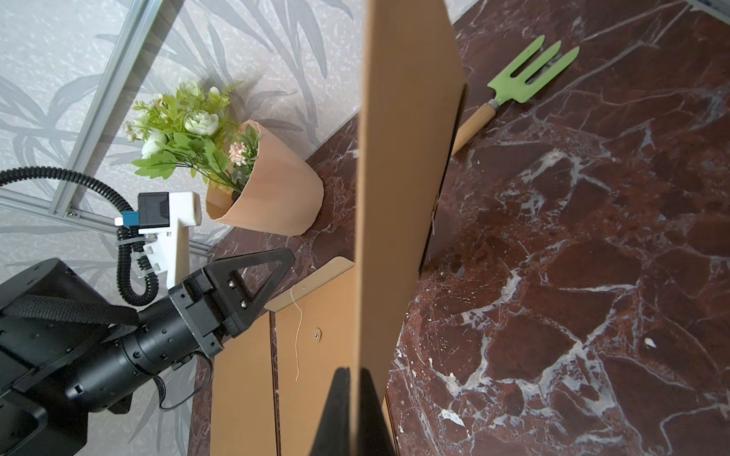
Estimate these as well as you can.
Prompt: Between point column 595, row 9 and point column 620, row 307, what's closest to the camera?
(A) point column 620, row 307 (B) point column 595, row 9
Response: A

Prompt: hey which is further back, point column 542, row 371 or point column 234, row 173
(A) point column 234, row 173 (B) point column 542, row 371
Response: A

Prompt: What is the depth value of point column 544, row 99?
(A) 23.3 cm (B) 37.5 cm (C) 14.5 cm
Response: B

